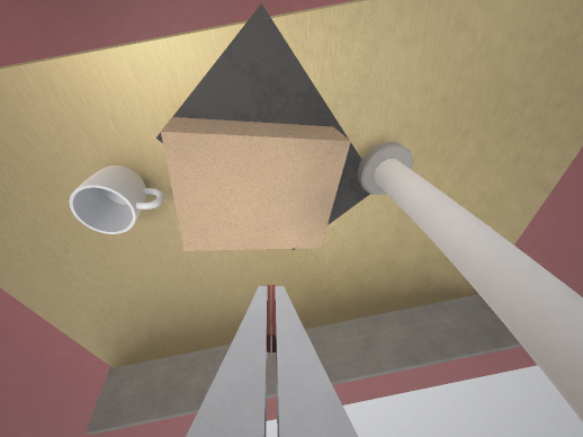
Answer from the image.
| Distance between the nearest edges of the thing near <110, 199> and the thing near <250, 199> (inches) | 0.9 |
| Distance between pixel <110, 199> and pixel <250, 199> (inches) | 9.3 |
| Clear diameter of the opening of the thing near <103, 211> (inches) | 2.8 |
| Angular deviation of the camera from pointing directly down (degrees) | 36 |
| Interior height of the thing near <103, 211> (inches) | 2.8 |
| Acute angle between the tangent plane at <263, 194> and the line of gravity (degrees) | 90 |
